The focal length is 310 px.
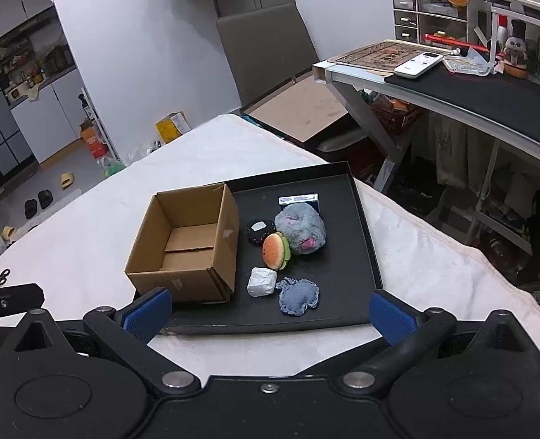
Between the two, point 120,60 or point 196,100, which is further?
point 196,100

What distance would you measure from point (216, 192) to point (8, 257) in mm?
806

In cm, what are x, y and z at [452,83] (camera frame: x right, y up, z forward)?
(31.6, 23.5, 42.8)

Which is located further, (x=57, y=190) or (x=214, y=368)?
(x=57, y=190)

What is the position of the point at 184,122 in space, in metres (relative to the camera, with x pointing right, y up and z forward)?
(-0.522, 0.595, 1.772)

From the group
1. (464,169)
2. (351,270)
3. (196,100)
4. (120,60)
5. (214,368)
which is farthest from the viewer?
(196,100)

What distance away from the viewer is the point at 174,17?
4.857ft

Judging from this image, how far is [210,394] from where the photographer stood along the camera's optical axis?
0.052 metres

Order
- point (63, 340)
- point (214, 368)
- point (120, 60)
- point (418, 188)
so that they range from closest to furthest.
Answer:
point (63, 340) → point (214, 368) → point (418, 188) → point (120, 60)

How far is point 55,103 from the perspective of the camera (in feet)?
7.210

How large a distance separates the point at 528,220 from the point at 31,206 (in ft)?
9.111

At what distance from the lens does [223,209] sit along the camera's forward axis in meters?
0.525

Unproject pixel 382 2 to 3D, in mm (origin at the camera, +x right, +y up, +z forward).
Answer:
(363, 698, 764)

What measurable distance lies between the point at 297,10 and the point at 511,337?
132.0cm

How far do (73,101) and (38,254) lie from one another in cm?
229.7

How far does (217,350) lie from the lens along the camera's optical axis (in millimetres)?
434

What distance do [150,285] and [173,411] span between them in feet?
1.457

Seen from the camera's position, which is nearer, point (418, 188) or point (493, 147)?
point (493, 147)

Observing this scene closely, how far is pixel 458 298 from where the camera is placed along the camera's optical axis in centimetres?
39.1

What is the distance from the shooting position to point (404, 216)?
529mm

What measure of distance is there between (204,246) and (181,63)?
5.068ft

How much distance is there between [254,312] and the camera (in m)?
0.468

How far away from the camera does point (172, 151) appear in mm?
929
